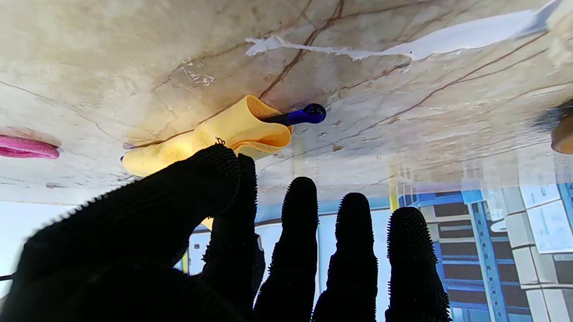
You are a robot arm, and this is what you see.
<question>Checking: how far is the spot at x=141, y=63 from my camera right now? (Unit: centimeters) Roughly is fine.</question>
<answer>9</answer>
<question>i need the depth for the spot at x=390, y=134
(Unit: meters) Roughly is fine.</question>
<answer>0.16</answer>
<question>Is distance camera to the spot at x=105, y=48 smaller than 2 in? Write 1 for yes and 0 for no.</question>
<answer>0</answer>
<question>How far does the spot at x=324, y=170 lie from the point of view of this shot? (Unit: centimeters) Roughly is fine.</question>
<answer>26</answer>
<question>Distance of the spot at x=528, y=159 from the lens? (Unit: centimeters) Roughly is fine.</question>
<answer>21</answer>
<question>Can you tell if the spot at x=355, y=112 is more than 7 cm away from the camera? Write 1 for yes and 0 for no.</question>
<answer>1</answer>
